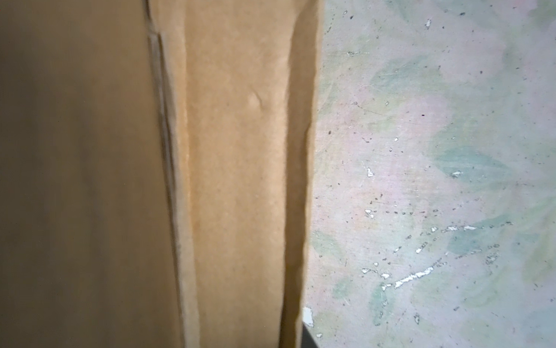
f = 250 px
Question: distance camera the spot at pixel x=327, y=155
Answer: 0.222 meters

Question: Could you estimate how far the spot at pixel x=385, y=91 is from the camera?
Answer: 0.220 meters

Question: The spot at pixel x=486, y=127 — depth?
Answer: 0.222 meters

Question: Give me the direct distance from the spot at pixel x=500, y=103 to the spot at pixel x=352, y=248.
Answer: 0.150 meters

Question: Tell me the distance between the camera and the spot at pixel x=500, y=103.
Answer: 0.221 meters

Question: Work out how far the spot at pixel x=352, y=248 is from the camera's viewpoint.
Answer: 0.227 meters

